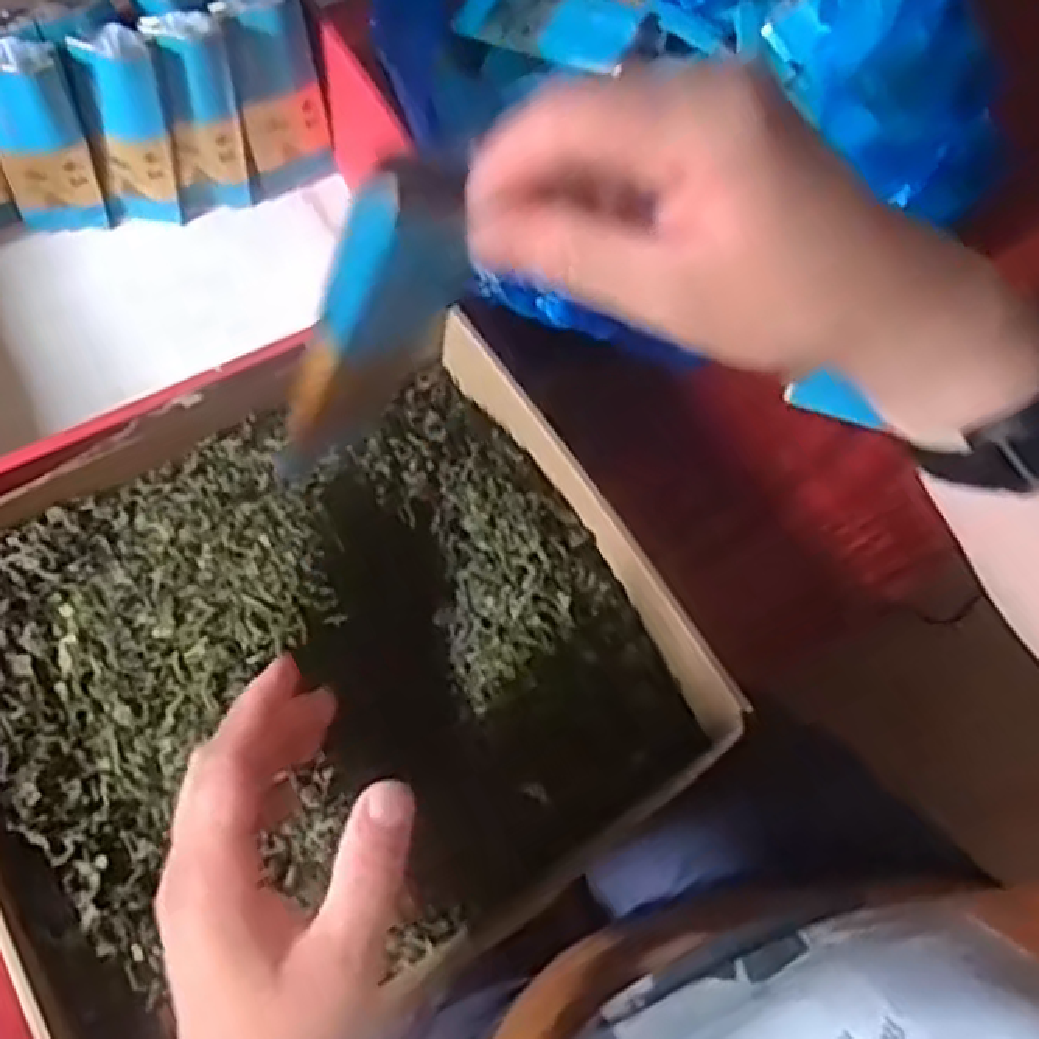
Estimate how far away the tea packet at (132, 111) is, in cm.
64.5
